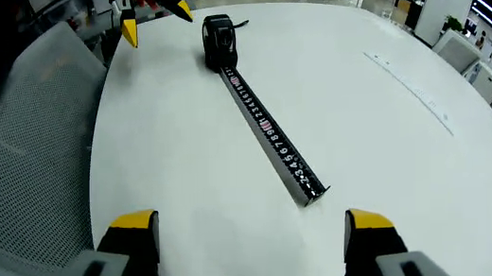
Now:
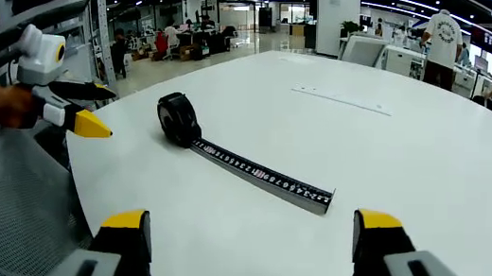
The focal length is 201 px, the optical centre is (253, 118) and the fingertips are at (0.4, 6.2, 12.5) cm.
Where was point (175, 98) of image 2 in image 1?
[217, 20]
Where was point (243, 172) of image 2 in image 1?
[251, 117]
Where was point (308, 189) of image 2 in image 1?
[304, 169]
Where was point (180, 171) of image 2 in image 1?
[196, 93]
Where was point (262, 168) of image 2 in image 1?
[271, 121]
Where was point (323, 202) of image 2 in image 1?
[309, 193]
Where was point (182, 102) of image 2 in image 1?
[222, 25]
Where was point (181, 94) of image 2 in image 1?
[225, 17]
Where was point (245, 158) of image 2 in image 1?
[261, 102]
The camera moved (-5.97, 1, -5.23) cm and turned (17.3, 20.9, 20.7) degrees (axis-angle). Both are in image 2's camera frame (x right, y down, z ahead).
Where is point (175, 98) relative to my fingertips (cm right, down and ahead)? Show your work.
In image 1: (217, 20)
Lens distortion: large, but it has little effect on this depth
Corrected for the turn = (217, 20) rotated by (-17.3, -20.9, -20.7) degrees = (115, 110)
Parallax in x = 115 - 175 = -60 px
Pixels from centre = 115 - 253 = -138 px
Depth = (focal length * move right - pixels from centre * move ahead) / parallax = (201 * (-5.97) - (-138) * (-5.23)) / (-60) = (-1199.97 - 721.74) / (-60) = -1921.71 / (-60) = 32.0 cm
Right of the camera ~ -13.3 cm
Down from the camera ~ -3.4 cm
From the fingertips = (right, down, depth) - fingertips = (-13.3, -3.4, 32.0) - (0.4, 6.2, 12.5) = (-13.7, -9.6, 19.5) cm
Between the fingers? no
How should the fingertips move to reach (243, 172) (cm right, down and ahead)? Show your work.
In image 1: (251, 117)
Lens distortion: small
Corrected for the turn = (251, 117) rotated by (-17.3, -20.9, -20.7) degrees = (185, 196)
Parallax in x = 185 - 243 = -58 px
Pixels from centre = 185 - 253 = -68 px
Depth = (focal length * move right - pixels from centre * move ahead) / parallax = (201 * (-5.97) - (-68) * (-5.23)) / (-58) = (-1199.97 - 355.64) / (-58) = -1555.61 / (-58) = 26.8 cm
Right of the camera ~ -1.4 cm
Down from the camera ~ 7.4 cm
From the fingertips = (right, down, depth) - fingertips = (-1.4, 7.4, 26.8) - (0.4, 6.2, 12.5) = (-1.8, 1.2, 14.3) cm
Between the fingers? no
